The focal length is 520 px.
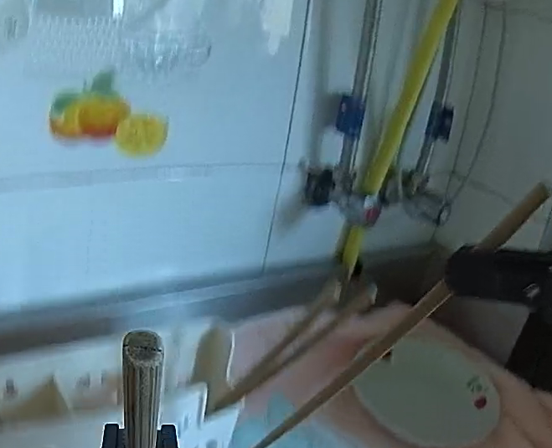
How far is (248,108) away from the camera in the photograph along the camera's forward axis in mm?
457

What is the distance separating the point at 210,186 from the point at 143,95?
11.0cm

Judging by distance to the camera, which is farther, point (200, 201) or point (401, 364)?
point (401, 364)

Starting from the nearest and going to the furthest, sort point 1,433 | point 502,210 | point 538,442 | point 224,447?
point 1,433
point 224,447
point 538,442
point 502,210

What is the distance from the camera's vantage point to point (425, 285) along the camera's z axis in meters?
0.734

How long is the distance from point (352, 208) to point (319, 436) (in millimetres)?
226

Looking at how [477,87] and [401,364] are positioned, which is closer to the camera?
[401,364]

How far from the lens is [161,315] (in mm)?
451

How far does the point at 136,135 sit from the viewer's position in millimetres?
396

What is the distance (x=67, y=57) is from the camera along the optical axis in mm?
336

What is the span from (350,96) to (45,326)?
1.147ft

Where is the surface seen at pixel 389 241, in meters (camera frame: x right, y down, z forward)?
(0.151, 0.019, 0.673)

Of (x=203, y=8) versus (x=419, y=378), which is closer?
(x=203, y=8)

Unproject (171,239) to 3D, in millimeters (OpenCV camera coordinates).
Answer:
(-94, 14, 457)

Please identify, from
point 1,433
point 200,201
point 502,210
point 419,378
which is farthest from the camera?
point 502,210

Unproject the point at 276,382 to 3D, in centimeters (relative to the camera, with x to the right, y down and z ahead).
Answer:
(0.3, 17.1, 55.0)

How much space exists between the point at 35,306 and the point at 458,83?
0.577 metres

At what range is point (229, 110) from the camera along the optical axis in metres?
0.443

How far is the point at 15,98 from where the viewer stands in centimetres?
32.2

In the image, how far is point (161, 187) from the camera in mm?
430

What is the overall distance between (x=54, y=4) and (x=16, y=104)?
77 millimetres

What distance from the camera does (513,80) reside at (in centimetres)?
62.6

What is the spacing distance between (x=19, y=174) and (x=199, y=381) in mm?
209
